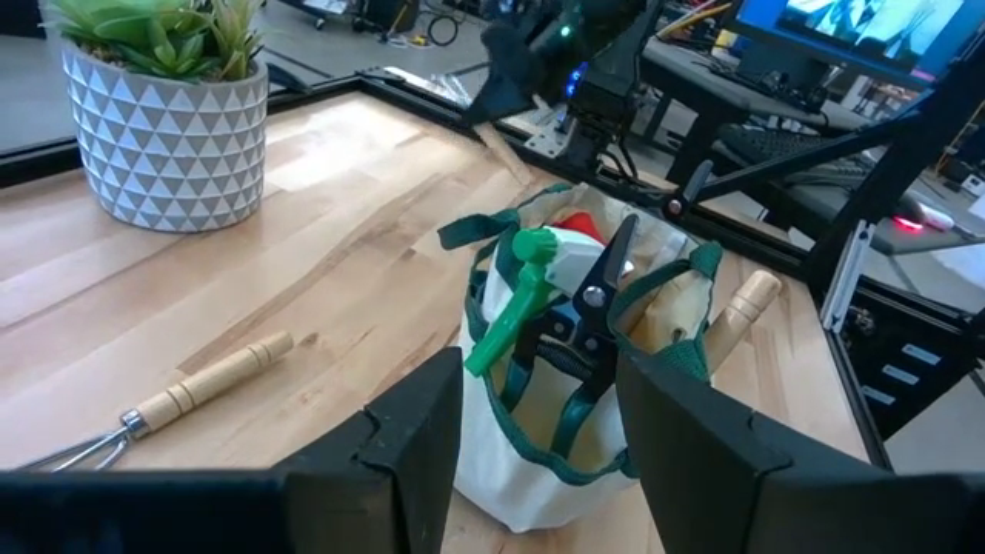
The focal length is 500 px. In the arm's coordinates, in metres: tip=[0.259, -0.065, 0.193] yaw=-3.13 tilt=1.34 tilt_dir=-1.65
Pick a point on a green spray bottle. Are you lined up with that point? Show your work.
Green spray bottle: pixel (528, 291)
Spot straight below the gripper: below the picture
Error right in the picture ≈ 0.021 m
Error up in the picture ≈ 0.100 m
Picture right, in the arm's axes = (cos(yaw), sin(yaw)) = (cos(-3.13), sin(-3.13)) = (-1.000, -0.012)
Picture up, in the arm's axes = (-sin(yaw), cos(yaw)) = (0.012, -1.000)
Move = error right × picture right + error up × picture up = 0.021 × (-1.000, -0.012) + 0.100 × (0.012, -1.000) = (-0.020, -0.100) m
Target = tip + move = (0.259, -0.065) + (-0.020, -0.100) = (0.239, -0.165) m
Length of the move = √((-0.020)² + (-0.100)²) = 0.102 m
Lined up (within 0.02 m)? 0.102 ≥ 0.02, so no
